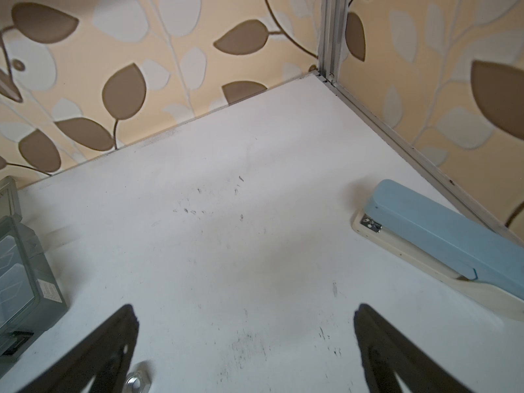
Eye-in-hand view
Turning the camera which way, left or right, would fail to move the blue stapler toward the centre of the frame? left
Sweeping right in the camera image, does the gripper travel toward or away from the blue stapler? toward
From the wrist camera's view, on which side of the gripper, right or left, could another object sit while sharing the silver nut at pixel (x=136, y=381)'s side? left
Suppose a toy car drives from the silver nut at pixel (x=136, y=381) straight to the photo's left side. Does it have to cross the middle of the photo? no
